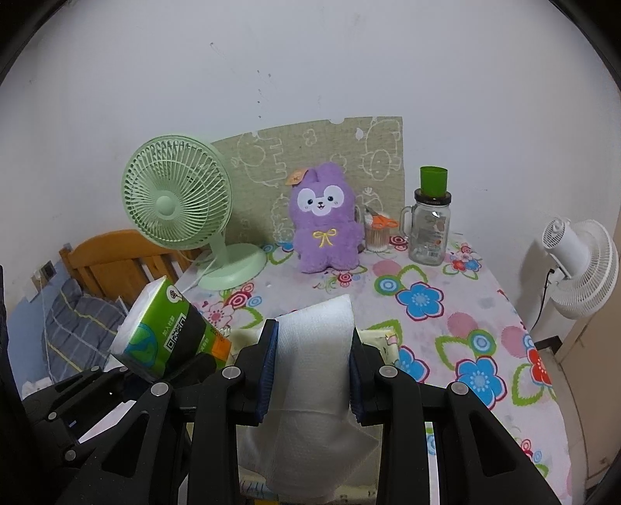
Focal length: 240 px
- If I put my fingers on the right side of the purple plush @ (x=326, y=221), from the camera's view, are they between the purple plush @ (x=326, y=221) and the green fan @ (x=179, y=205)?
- no
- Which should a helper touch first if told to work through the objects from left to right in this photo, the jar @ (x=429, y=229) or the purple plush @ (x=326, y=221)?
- the purple plush
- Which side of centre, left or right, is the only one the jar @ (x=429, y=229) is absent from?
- left
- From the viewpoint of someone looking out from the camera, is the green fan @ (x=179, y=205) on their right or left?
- left
